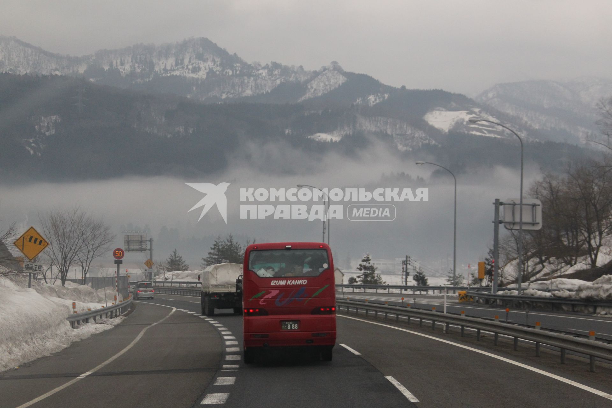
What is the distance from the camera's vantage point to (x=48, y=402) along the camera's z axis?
9.91 m

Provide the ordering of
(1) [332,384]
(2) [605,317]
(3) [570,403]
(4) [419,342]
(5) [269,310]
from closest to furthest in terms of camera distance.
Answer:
(3) [570,403], (1) [332,384], (5) [269,310], (4) [419,342], (2) [605,317]

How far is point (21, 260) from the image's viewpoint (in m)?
24.9

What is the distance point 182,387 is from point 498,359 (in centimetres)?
678

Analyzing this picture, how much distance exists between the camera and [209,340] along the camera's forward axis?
2038 centimetres

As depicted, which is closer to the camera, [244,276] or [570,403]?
[570,403]

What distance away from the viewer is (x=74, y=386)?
1138cm

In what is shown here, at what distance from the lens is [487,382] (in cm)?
1099

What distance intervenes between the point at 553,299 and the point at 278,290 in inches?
958

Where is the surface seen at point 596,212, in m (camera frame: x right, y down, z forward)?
(25.86, 0.78, 60.91)

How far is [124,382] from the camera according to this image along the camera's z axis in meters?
11.7

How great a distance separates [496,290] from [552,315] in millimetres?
11302

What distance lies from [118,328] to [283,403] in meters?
19.1

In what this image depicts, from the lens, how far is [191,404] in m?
9.41

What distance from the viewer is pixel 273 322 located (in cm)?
1323

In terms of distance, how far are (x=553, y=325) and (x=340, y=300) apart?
13.1 metres

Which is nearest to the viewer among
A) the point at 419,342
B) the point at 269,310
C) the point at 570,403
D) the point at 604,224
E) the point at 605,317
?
the point at 570,403

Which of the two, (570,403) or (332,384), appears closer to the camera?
(570,403)

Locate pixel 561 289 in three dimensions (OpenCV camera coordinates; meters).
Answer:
(13.91, 4.67, 37.16)

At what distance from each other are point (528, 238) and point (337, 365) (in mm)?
68042

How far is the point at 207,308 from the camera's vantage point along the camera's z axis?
3594 cm

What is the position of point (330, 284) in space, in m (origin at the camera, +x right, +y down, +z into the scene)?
(0.49, 1.61, 13.58)

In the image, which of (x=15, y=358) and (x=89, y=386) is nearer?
(x=89, y=386)
